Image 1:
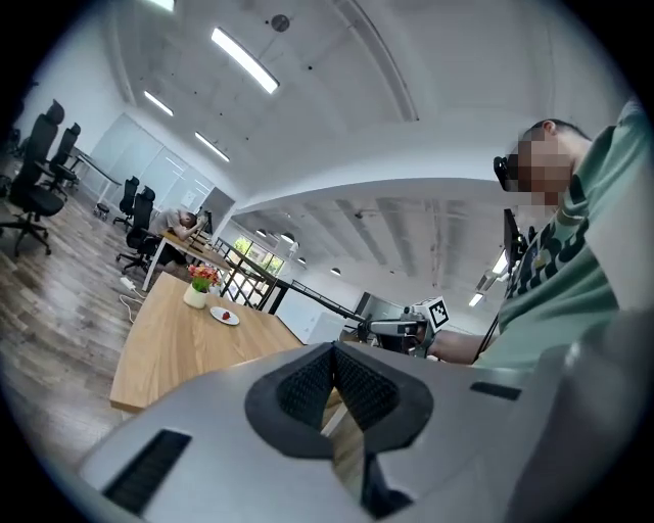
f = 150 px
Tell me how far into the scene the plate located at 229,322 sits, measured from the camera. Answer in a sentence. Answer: Relative to the camera, the plate located at 229,322 sits at a depth of 63 centimeters.
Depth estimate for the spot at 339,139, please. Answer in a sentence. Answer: The estimated depth of the spot at 339,139 from the camera is 241 centimeters.
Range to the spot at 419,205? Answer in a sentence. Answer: The spot at 419,205 has a depth from the camera of 291 centimeters.
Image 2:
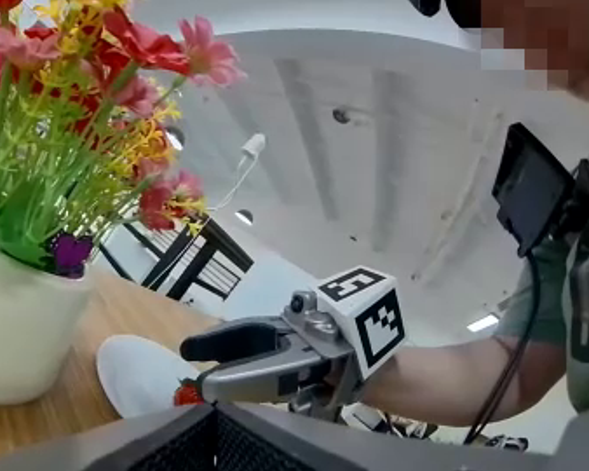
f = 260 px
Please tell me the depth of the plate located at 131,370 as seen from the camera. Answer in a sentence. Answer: The distance between the lens and the plate located at 131,370 is 17 centimeters.
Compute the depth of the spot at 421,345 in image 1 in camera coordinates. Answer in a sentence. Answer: The camera depth at the spot at 421,345 in image 1 is 29 centimeters.
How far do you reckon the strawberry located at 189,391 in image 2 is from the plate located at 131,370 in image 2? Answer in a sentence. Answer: The actual distance between the strawberry located at 189,391 in image 2 and the plate located at 131,370 in image 2 is close to 6 centimeters.
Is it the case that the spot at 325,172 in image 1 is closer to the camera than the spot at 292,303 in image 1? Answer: No.
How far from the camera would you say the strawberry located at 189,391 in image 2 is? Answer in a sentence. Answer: The depth of the strawberry located at 189,391 in image 2 is 17 centimeters.
